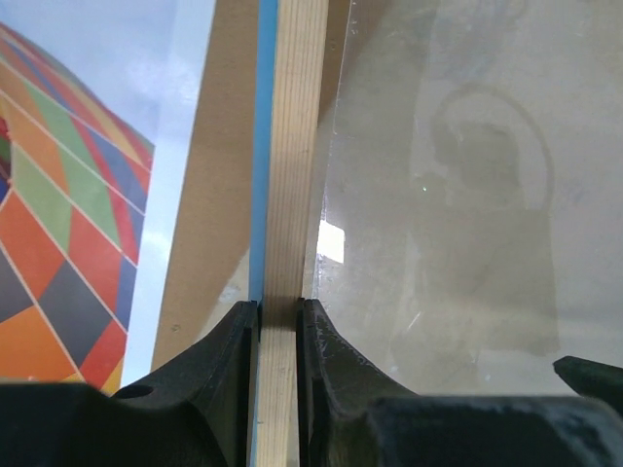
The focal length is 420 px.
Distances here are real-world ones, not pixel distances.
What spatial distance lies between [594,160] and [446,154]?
0.090 metres

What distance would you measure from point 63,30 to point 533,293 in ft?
0.985

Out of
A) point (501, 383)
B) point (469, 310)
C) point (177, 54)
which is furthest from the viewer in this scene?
point (501, 383)

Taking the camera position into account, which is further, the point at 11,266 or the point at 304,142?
the point at 11,266

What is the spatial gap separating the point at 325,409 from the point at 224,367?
0.186 ft

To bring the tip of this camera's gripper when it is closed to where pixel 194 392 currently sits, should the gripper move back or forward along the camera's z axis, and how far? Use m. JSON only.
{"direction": "back", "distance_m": 0.079}

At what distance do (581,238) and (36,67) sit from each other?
0.313m

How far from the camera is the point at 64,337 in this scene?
0.788ft

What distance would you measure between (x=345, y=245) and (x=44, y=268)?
16.7cm

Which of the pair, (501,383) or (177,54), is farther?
(501,383)

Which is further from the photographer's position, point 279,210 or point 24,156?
point 24,156

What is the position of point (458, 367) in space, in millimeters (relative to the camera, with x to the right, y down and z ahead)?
(102, 92, 289)

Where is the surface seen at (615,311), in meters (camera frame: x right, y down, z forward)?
(0.207, 0.053, 0.286)

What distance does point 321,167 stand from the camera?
0.224m

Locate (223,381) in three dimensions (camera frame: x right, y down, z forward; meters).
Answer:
(-0.017, 0.028, 0.078)

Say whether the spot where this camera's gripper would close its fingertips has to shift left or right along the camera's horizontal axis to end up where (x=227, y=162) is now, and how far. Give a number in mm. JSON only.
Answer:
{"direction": "left", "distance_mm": 32}

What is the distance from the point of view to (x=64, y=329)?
238 millimetres

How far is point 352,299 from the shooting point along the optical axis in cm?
25.8

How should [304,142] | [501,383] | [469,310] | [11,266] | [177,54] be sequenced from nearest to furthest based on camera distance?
[304,142] → [177,54] → [11,266] → [469,310] → [501,383]

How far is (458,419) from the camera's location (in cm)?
3.2

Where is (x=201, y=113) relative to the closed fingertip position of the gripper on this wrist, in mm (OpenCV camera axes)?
(-43, -85, 57)

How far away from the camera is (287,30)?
10.6 centimetres

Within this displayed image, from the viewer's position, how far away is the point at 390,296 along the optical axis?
0.260 metres

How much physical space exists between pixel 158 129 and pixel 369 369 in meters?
0.169

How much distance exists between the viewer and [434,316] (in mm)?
270

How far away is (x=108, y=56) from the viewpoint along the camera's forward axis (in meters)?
0.191

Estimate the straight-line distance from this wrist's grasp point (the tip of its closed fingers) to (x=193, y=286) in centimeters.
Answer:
10.7
